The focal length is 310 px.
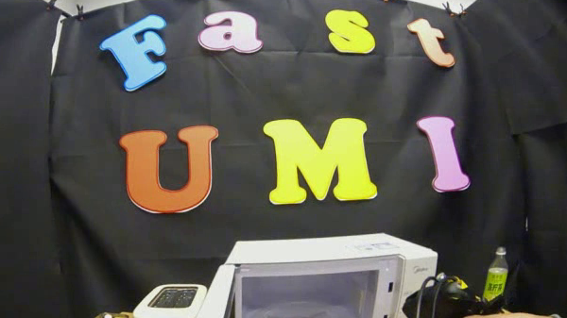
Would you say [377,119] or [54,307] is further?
[377,119]

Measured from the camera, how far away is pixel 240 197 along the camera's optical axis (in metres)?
0.877

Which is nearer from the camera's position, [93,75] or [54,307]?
[54,307]

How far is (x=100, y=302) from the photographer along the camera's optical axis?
0.713 metres

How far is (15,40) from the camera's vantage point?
25.63 inches

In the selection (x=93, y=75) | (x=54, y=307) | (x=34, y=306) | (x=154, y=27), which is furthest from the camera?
(x=154, y=27)

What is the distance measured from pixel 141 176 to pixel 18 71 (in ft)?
1.981

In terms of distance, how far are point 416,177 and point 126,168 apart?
0.928m

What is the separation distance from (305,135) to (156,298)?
69.1 cm

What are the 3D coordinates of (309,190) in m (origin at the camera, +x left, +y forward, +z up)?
(-0.080, 0.912, -0.104)

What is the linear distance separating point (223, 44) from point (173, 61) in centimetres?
19.1

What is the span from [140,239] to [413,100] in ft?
3.499

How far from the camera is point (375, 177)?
36.93 inches

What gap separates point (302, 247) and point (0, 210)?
0.806 m

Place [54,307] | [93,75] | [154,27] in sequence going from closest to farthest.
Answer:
[54,307] → [93,75] → [154,27]

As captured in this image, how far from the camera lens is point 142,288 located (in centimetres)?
75.0

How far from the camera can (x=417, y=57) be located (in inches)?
42.11

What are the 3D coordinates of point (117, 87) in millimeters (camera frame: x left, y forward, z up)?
(540, 901, 305)

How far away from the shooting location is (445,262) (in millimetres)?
880

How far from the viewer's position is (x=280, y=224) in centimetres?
87.4

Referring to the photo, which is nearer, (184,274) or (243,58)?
(184,274)

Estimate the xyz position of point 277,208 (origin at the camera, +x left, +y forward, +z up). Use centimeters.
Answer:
(1.6, 88.6, -16.3)

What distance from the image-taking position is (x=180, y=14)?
102.2cm
